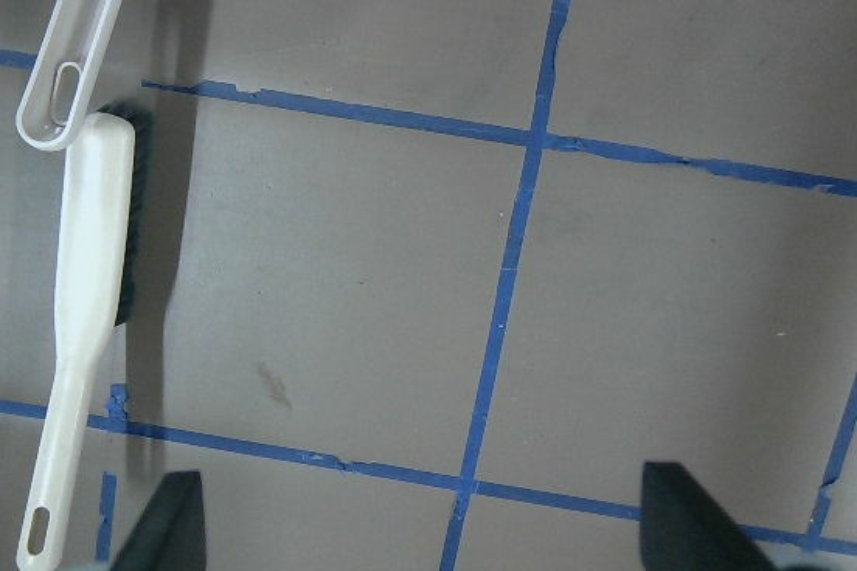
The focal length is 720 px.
What is the projected distance from the fingertips to the handle at (52, 114) along the approach direction?
Answer: 0.231 m.
In order to align with the handle at (52, 114), should the arm translate left or right?
Answer: Left.
